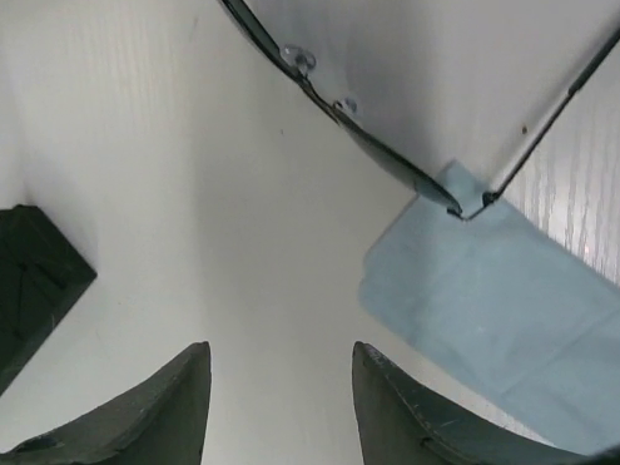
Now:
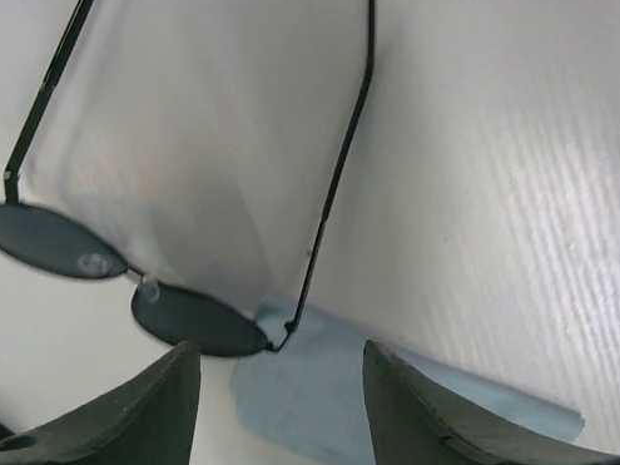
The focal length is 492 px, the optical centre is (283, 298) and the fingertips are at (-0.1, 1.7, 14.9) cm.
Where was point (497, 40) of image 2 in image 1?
out of view
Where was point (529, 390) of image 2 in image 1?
out of view
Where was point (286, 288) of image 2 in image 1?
[484, 164]
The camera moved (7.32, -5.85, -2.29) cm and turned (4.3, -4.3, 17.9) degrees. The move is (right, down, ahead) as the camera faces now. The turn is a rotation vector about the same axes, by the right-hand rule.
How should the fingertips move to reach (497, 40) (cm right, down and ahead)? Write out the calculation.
Match in image 1: out of view, so can't triangulate
Estimated depth: about 16.1 cm
Right of the camera = (x - centre x) * depth / focal length = (497 - 283) * 16.1 / 492 = 7.0 cm
Down from the camera = (y - centre y) * depth / focal length = (40 - 298) * 16.1 / 492 = -8.4 cm
Offset = (right, down, depth) - fingertips = (7.0, -8.4, 16.1) - (-0.1, 1.7, 14.9) = (7.1, -10.1, 1.2) cm
If I closed now, would that point be between the fingertips? no
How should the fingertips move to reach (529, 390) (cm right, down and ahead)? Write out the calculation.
Match in image 1: out of view, so can't triangulate
Estimated depth: about 18.9 cm
Right of the camera = (x - centre x) * depth / focal length = (529 - 283) * 18.9 / 492 = 9.4 cm
Down from the camera = (y - centre y) * depth / focal length = (390 - 298) * 18.9 / 492 = 3.5 cm
Offset = (right, down, depth) - fingertips = (9.4, 3.5, 18.9) - (-0.1, 1.7, 14.9) = (9.5, 1.8, 4.0) cm
If I closed now, would that point be between the fingertips? no
